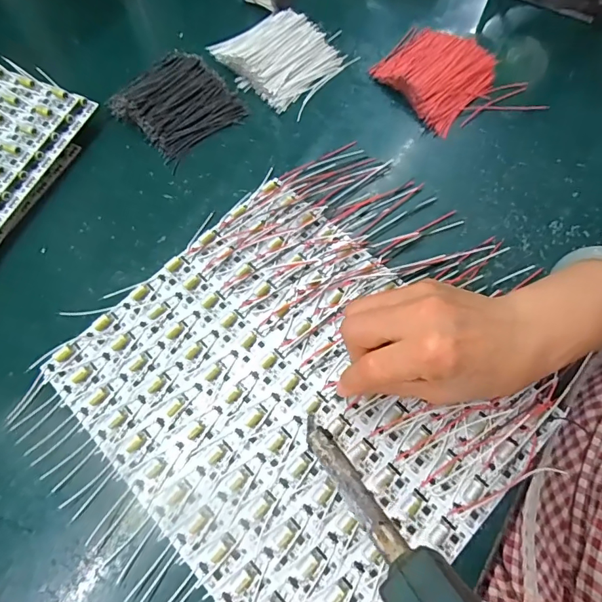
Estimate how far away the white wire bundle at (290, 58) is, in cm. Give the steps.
Edges: (217, 43), (299, 120)
Actual size ≈ 11.0 cm
Apparent size = sqrt((299 - 217)^2 + (120 - 43)^2) = 112 px
Focal length ≈ 430 px
Distance from the camera = focal length * actual size / apparent size = 430 * 11.0 / 112 = 42.2 cm
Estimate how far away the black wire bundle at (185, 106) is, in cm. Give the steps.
Edges: (107, 103), (247, 114)
Actual size ≈ 13.0 cm
Apparent size = sqrt((247 - 107)^2 + (114 - 103)^2) = 140 px
Distance from the camera = focal length * actual size / apparent size = 430 * 13.0 / 140 = 39.9 cm
